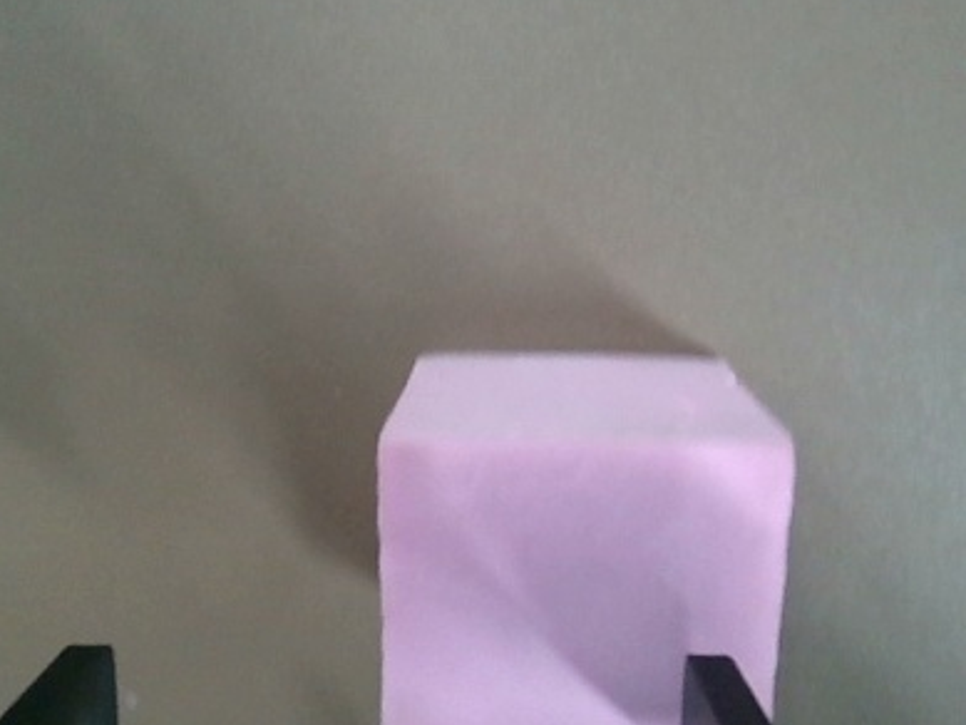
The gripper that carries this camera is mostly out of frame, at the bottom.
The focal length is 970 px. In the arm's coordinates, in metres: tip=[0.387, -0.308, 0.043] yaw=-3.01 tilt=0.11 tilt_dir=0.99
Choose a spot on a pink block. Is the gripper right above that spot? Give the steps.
Pink block: at (584, 564)
Going straight down, the gripper lands at: (401, 702)
Error right in the image ≈ 0.030 m
Error up in the image ≈ 0.028 m
Image right, in the arm's axes = (cos(yaw), sin(yaw)) = (cos(-3.01), sin(-3.01)) = (-0.991, -0.131)
Image up, in the arm's axes = (-sin(yaw), cos(yaw)) = (0.131, -0.991)
Move = error right × image right + error up × image up = 0.030 × (-0.991, -0.131) + 0.028 × (0.131, -0.991) = (-0.026, -0.032) m
New position = tip + move = (0.387, -0.308) + (-0.026, -0.032) = (0.361, -0.340) m
Length of the move = √((-0.026)² + (-0.032)²) = 0.041 m
Lined up (within 0.02 m)? 0.041 ≥ 0.02, so no
